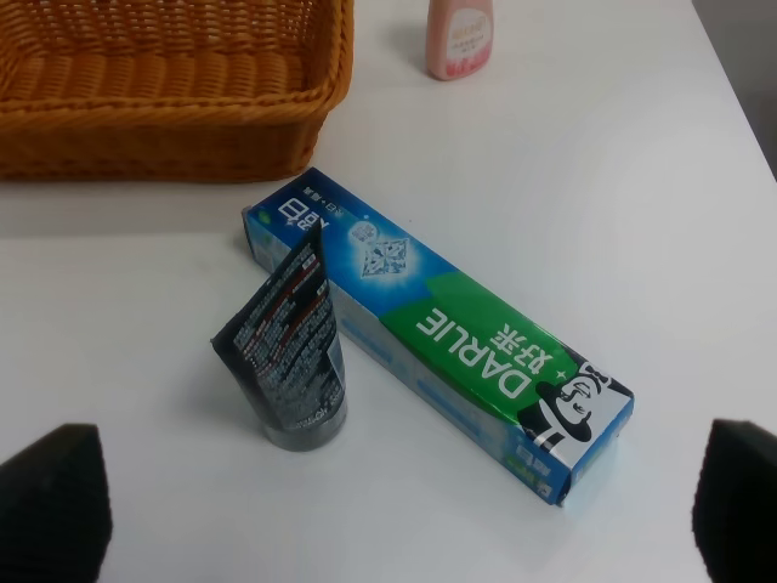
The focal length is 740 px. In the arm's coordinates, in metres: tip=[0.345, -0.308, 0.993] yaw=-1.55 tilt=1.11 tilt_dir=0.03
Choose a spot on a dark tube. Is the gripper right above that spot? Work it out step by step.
Dark tube: at (291, 352)
Going straight down, the gripper lands: below the picture
Error right in the picture ≈ -0.043 m
Error up in the picture ≈ 0.140 m
Picture right, in the arm's axes = (cos(yaw), sin(yaw)) = (cos(-1.55), sin(-1.55)) = (0.021, -1.000)
Picture up, in the arm's axes = (-sin(yaw), cos(yaw)) = (1.000, 0.021)
Move = error right × picture right + error up × picture up = -0.043 × (0.021, -1.000) + 0.140 × (1.000, 0.021) = (0.139, 0.046) m
New position = tip + move = (0.345, -0.308) + (0.139, 0.046) = (0.484, -0.262) m
Length of the move = √(0.139² + 0.046²) = 0.146 m
Lined up (within 0.02 m)? 0.146 ≥ 0.02, so no
